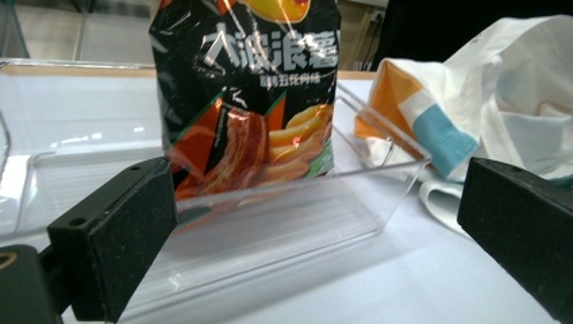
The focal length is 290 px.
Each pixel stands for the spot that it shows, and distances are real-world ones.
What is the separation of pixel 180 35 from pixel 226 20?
0.027m

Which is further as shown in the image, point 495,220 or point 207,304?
point 207,304

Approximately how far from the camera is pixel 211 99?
16.5cm

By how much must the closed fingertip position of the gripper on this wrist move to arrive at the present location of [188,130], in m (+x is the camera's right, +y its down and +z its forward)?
(-0.066, -0.020, 0.057)

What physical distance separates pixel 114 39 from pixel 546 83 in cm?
263.2

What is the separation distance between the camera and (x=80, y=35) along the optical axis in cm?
217.2

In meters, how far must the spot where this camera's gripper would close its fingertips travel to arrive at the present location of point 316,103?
0.092

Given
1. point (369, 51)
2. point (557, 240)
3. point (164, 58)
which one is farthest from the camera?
point (369, 51)

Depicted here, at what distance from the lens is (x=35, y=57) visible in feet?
5.830

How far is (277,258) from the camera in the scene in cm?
21.2

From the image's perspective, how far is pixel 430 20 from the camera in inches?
57.88

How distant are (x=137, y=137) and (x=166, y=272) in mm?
157

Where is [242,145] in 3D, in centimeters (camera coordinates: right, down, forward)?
(-2.6, -1.0, 17.4)

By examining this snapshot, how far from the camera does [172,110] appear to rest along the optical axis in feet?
0.551

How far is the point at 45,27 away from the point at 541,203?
9.734 feet

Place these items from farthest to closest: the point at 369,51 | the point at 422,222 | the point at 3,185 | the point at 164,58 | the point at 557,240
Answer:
the point at 369,51, the point at 422,222, the point at 3,185, the point at 164,58, the point at 557,240

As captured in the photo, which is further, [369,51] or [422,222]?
[369,51]

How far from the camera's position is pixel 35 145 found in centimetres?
25.0

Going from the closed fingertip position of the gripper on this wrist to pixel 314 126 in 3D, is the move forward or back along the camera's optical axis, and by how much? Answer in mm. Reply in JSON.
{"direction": "forward", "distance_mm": 85}

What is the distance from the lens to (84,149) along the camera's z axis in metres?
0.260

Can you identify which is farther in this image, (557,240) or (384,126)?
(384,126)

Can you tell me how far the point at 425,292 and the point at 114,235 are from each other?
0.221m

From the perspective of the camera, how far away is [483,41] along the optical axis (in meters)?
0.366

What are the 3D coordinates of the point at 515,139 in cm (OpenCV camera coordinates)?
(25.0, -2.5, 31.7)

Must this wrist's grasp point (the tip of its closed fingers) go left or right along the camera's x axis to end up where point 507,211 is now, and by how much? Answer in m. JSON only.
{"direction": "right", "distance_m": 0.048}

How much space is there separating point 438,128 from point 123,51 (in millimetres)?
2369

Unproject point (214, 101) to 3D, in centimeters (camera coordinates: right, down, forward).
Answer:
(-4.1, -3.4, 16.5)
